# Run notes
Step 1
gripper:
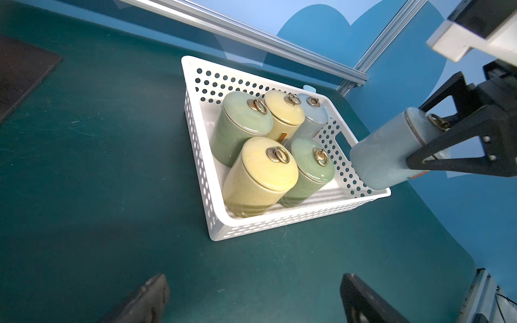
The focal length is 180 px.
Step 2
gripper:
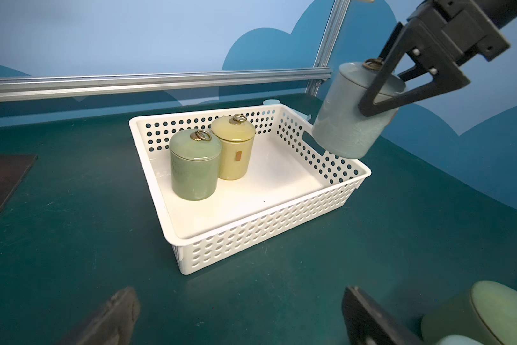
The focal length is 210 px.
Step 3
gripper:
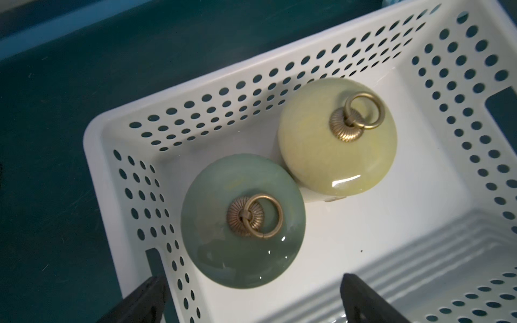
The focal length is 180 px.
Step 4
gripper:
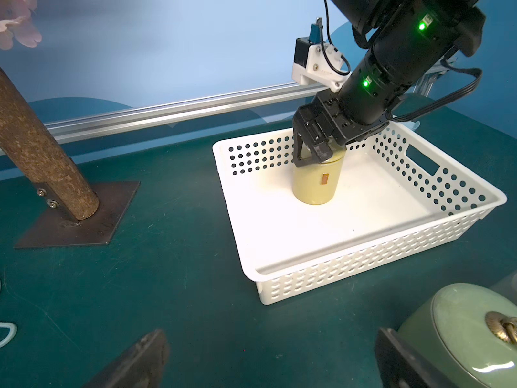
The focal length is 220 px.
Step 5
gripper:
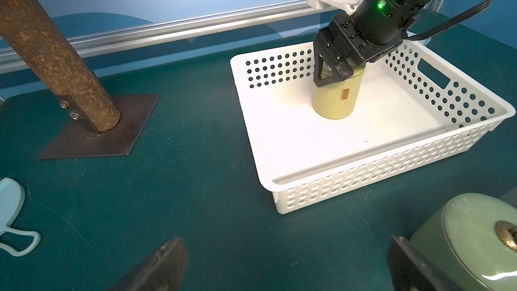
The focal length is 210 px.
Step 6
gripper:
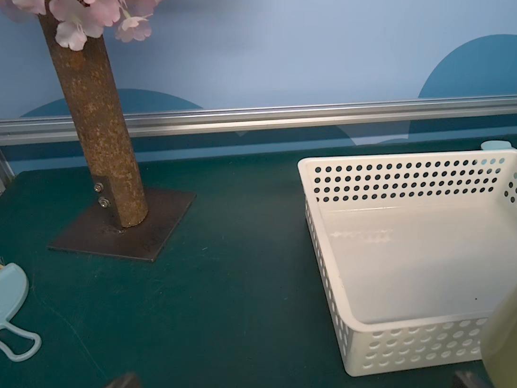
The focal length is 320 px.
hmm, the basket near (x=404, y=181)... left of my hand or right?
right

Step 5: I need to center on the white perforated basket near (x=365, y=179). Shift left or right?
right

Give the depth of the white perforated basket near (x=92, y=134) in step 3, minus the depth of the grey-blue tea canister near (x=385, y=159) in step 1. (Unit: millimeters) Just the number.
-112

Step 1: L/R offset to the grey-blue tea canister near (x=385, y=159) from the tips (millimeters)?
170 right

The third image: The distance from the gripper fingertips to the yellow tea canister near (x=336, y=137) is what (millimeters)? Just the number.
89

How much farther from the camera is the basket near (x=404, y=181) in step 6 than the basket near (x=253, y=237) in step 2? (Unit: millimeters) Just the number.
174

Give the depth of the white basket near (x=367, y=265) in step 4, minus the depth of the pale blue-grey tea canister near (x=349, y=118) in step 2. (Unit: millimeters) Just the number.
36

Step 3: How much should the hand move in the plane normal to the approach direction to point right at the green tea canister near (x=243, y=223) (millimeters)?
7 left, 19 up

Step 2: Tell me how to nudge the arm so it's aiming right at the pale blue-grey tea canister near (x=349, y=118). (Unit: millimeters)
121 right, 27 up

